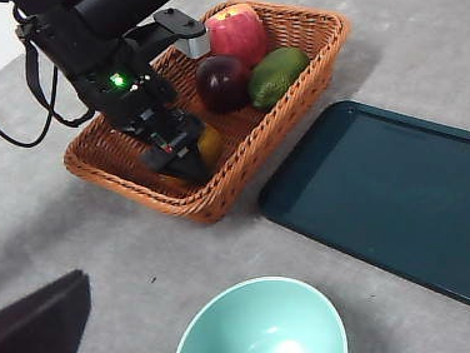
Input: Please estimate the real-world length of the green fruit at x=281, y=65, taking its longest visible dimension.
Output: 74 mm
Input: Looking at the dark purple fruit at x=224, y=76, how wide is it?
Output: 54 mm
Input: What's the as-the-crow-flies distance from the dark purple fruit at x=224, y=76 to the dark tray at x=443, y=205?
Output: 259 mm
